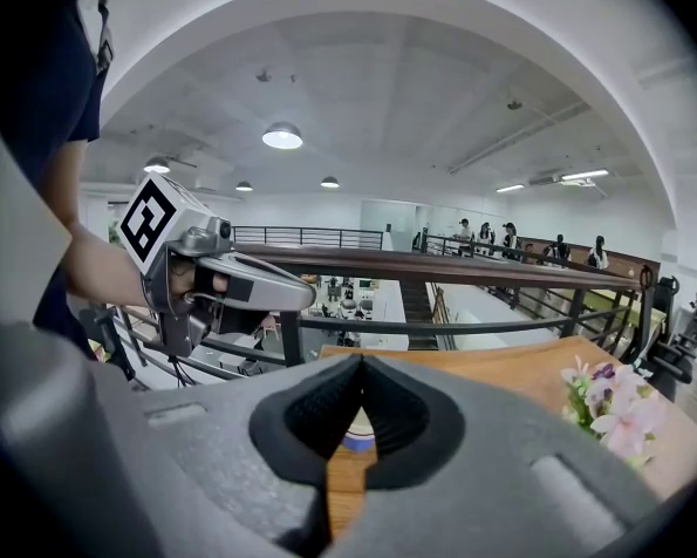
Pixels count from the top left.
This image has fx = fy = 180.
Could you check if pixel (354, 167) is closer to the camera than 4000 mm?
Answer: No
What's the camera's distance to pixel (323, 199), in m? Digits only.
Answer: 5.293
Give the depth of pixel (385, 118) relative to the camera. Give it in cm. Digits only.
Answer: 279.3
